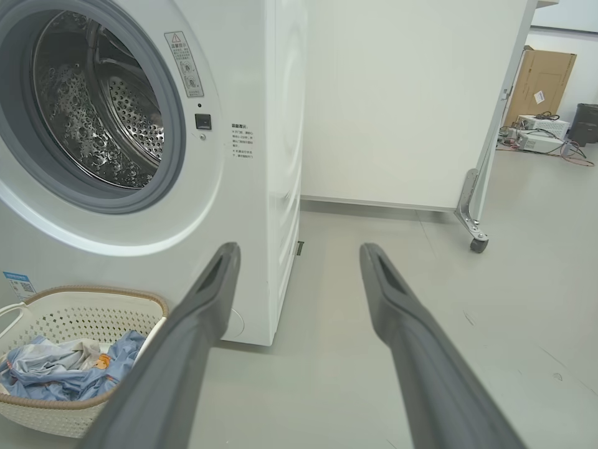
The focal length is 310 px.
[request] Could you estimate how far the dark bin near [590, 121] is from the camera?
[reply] The depth is 240.6 cm.
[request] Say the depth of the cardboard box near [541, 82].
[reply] Roughly 256.0 cm from the viewpoint.
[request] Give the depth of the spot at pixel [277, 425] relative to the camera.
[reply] Looks like 48.9 cm.
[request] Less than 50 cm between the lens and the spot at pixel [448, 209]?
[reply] No.
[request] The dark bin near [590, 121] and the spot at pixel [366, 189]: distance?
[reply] roughly 250.6 cm
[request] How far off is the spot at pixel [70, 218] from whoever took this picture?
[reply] Approximately 52.5 cm.
